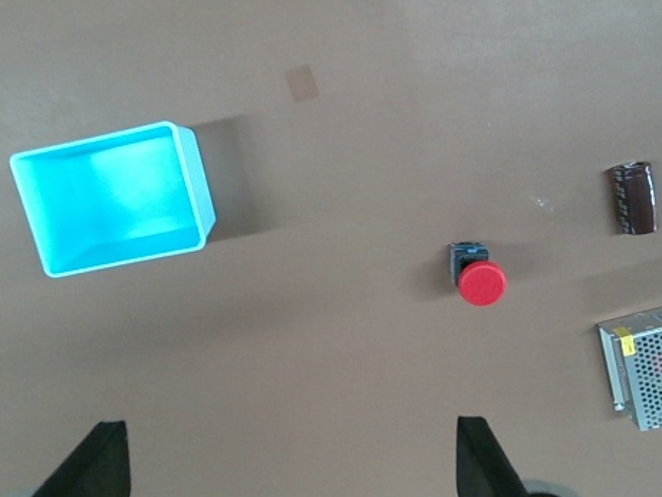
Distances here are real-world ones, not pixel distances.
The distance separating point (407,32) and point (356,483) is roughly 45.3 cm.
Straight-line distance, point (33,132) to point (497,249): 45.1 cm.
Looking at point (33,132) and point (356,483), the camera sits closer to point (33,132).
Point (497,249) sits 52.5 cm from the camera.
